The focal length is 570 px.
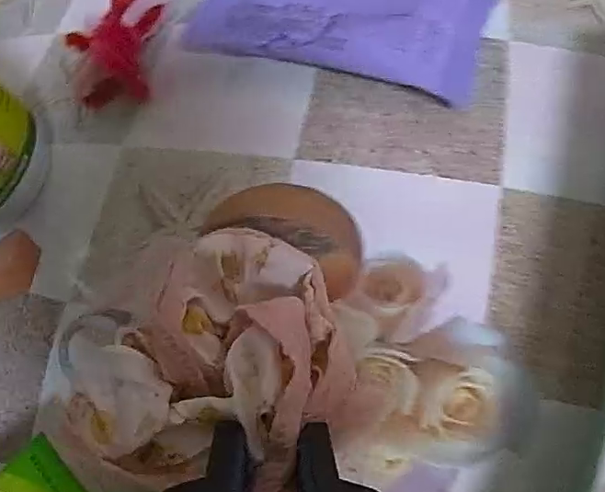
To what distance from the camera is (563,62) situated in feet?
0.59

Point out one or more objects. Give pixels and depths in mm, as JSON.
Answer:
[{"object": "crumpled pink floral cloth", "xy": [243, 322], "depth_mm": 129}, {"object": "purple packet", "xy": [345, 23], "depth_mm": 186}]

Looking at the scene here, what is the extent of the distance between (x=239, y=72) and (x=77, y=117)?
0.07 metres

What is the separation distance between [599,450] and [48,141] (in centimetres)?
21.9

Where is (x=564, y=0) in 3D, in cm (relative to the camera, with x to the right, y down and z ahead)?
(10.3, -9.7, 18.9)

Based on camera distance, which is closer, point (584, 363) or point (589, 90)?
point (584, 363)

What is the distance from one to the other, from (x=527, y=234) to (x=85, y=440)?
135 millimetres

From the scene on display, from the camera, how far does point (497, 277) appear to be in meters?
0.16

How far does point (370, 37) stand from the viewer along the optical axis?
182mm

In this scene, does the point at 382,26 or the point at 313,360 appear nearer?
the point at 313,360

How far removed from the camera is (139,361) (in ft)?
0.43

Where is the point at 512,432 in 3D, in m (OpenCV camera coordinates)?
(0.058, 0.050, 0.141)

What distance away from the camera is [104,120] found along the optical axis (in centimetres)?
21.0

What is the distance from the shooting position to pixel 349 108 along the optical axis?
0.617ft

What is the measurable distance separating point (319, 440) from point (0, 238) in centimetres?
15.7

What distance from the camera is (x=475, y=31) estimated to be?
186 millimetres

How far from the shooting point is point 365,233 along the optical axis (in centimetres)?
17.0

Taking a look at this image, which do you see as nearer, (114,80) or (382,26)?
(382,26)
